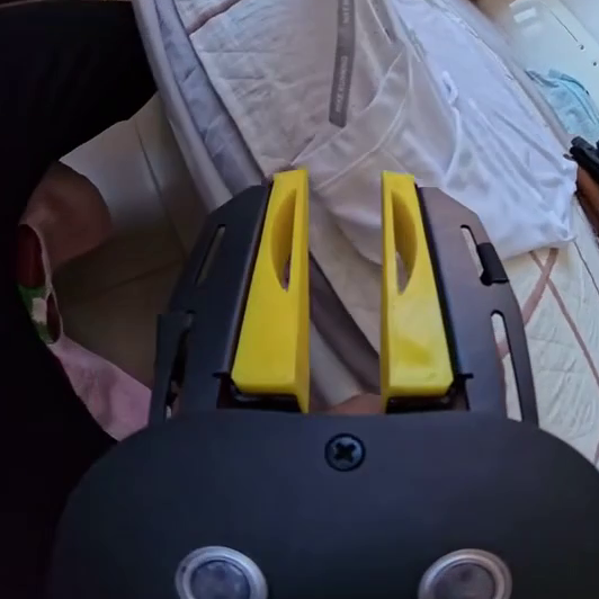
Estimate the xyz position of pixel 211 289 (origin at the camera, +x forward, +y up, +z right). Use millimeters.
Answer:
(84, 2, -24)

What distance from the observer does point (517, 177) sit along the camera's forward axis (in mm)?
260

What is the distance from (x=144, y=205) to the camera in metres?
0.646

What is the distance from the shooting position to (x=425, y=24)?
0.352m

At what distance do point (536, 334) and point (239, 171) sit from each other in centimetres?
26.3

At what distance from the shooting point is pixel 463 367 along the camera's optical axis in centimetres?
6.4

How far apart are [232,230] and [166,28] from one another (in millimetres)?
297

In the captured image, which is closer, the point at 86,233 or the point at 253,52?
the point at 253,52

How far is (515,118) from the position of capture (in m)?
0.403

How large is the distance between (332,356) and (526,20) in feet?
7.809

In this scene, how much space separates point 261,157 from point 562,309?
0.303 m

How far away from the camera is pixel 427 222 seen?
8.9 centimetres

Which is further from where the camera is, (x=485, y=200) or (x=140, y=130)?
(x=140, y=130)

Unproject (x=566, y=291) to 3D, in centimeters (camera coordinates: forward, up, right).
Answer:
(25.4, -0.8, 27.3)

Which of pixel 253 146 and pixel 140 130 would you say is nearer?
pixel 253 146

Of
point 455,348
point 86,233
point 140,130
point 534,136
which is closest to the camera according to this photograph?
point 455,348

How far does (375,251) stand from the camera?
0.196 m

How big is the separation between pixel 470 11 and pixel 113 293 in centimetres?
178.4

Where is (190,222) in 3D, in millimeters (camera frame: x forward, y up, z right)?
(680, 162, -248)

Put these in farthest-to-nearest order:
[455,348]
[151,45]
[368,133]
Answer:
[151,45] > [368,133] > [455,348]

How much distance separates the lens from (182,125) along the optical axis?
0.250 meters

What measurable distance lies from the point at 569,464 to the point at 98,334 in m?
0.662

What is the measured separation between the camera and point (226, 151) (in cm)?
21.9
